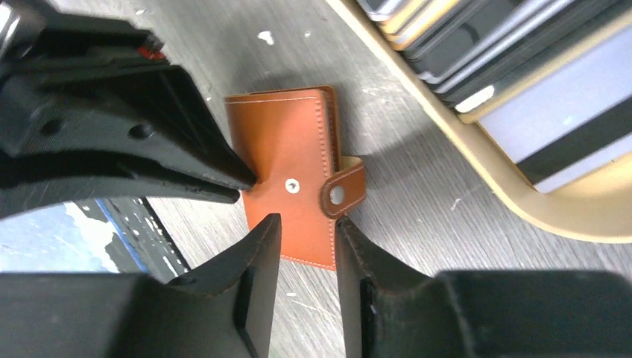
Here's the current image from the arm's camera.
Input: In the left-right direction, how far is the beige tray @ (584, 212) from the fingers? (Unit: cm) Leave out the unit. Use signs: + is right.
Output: 11.1
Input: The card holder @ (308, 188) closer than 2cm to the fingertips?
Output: no
